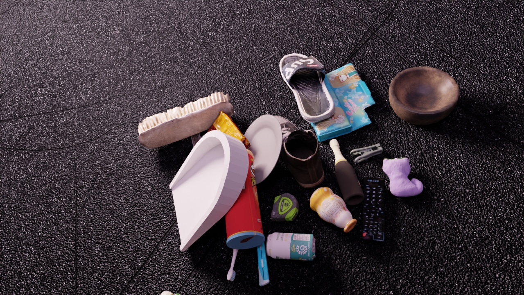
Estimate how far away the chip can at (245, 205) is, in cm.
84.2
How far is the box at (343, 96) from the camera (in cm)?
102.5
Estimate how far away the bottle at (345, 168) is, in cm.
89.4
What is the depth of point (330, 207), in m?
0.795
